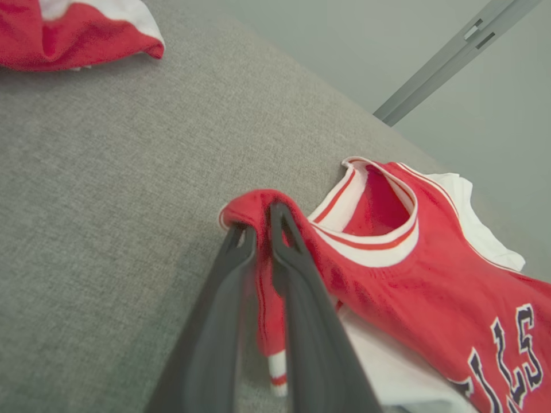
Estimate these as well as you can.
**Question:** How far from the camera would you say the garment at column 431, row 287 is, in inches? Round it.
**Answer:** roughly 6 in

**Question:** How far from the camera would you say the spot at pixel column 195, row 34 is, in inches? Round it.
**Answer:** roughly 9 in

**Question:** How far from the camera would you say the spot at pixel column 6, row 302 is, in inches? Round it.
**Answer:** roughly 4 in

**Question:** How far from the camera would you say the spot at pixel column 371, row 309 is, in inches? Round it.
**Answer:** roughly 5 in

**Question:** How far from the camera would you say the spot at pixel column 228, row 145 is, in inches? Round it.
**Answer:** roughly 7 in

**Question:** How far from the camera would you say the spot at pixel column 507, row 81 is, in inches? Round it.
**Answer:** roughly 23 in

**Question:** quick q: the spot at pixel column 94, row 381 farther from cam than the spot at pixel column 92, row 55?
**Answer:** no

